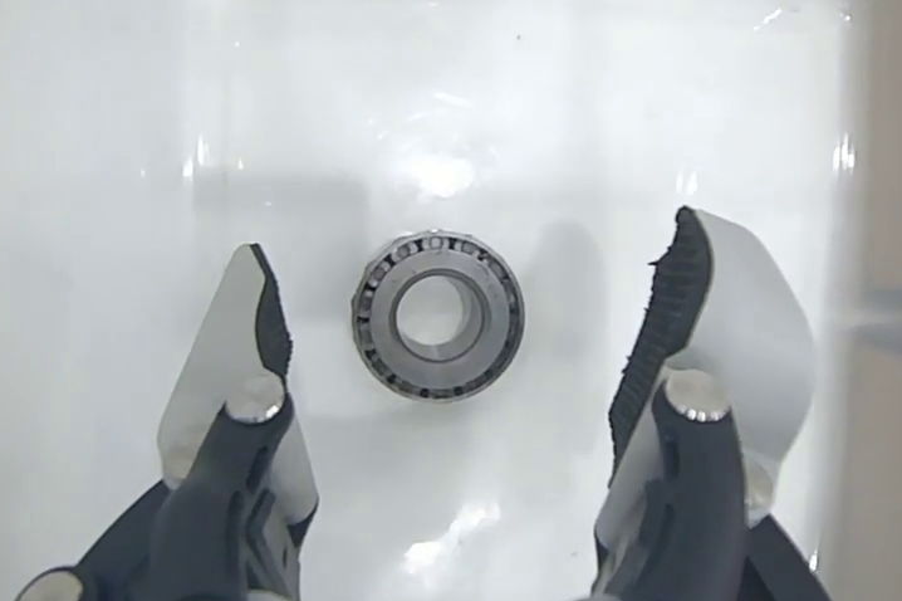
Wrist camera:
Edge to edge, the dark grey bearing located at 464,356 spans 3.8 cm.
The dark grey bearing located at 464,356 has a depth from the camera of 13.6 cm.
